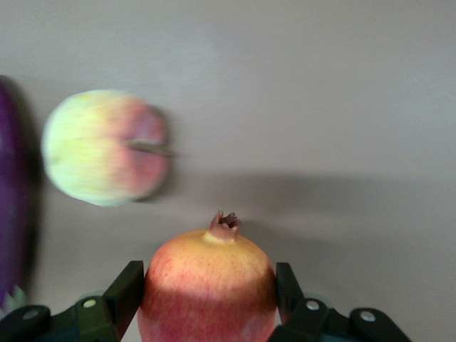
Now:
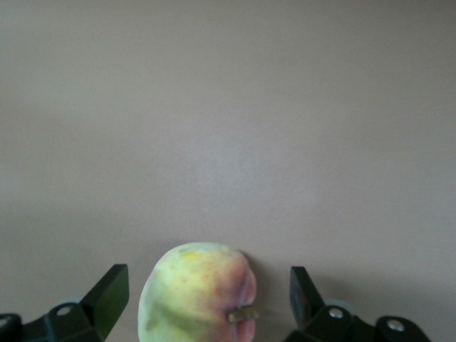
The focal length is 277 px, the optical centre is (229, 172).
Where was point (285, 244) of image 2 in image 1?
[186, 92]
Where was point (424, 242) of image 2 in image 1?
[305, 76]
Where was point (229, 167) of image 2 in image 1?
[123, 20]
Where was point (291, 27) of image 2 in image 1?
out of view
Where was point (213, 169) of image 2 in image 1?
[106, 24]
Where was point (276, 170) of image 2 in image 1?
[171, 19]
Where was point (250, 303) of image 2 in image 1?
[153, 139]
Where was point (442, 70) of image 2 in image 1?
out of view
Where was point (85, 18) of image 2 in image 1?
out of view
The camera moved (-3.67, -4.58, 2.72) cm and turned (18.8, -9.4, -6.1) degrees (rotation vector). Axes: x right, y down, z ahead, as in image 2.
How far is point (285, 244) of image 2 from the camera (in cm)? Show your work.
In image 1: (186, 92)
Lens distortion: small
Without the rotation = (186, 92) rotated by (-18.8, 9.4, 6.1) degrees = (236, 184)
Parallax in y = 184 - 244 = -60 px
Pixels from centre = 184 - 172 = 12 px
Depth = (focal length · move down - pixels from centre · move ahead) / parallax = (277 · (-4.58) - 12 · 2.72) / (-60) = (-1268.66 - 32.64) / (-60) = -1301.3 / (-60) = 21.7 cm
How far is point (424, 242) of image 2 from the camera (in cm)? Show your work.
In image 1: (305, 76)
Lens distortion: small
Without the rotation = (305, 76) rotated by (-18.8, 9.4, 6.1) degrees = (357, 179)
Parallax in x = 357 - 424 = -67 px
Pixels from centre = 357 - 229 = 128 px
Depth = (focal length · move right - pixels from centre · move ahead) / parallax = (277 · (-3.67) - 128 · 2.72) / (-67) = (-1016.59 - 348.16) / (-67) = -1364.75 / (-67) = 20.4 cm
